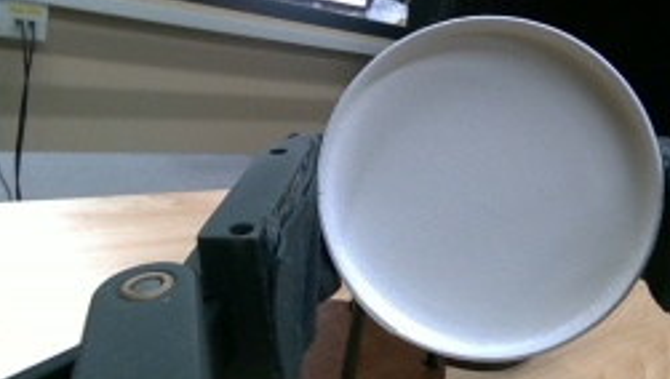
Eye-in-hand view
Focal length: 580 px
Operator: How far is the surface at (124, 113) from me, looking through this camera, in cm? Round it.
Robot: roughly 157 cm
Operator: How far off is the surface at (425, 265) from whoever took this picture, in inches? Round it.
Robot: roughly 4 in
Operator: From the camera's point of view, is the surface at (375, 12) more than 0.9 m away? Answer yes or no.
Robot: yes
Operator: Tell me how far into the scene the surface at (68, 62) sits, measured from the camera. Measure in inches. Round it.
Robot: roughly 57 in
